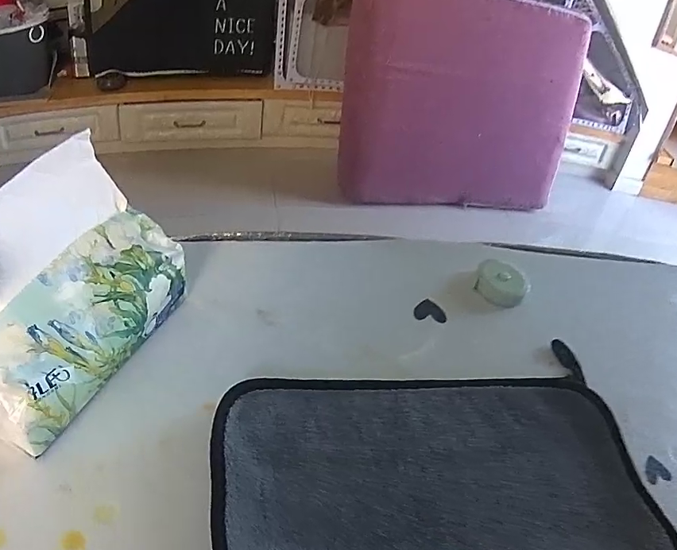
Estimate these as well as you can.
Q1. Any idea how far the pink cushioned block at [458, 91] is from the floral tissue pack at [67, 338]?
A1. Approx. 1602 mm.

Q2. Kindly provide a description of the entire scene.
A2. In the foreground is a light-coloured table with dark heart-shaped markings, on which a tissue pack, a grey cloth with black edging and a small round green object are placed. Behind the table, a large pink cushioned block stands on a pale floor. Further back are drawers with a wooden top, along with a black item bearing white lettering.

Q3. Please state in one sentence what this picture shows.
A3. The picture shows a pale tabletop holding a floral tissue pack, a grey cloth with a black border and a small round green object, with a pink cushioned block standing behind it.

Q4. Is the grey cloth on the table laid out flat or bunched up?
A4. The grey cloth is laid out flat.

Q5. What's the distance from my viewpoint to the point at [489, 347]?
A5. Approx. 461 mm.

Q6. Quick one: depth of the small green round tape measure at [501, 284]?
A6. Approx. 504 mm.

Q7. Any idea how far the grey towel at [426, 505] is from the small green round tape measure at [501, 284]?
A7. Approx. 231 mm.

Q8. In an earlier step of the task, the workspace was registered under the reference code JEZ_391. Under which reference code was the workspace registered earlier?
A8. The workspace was registered under the reference code JEZ_391.

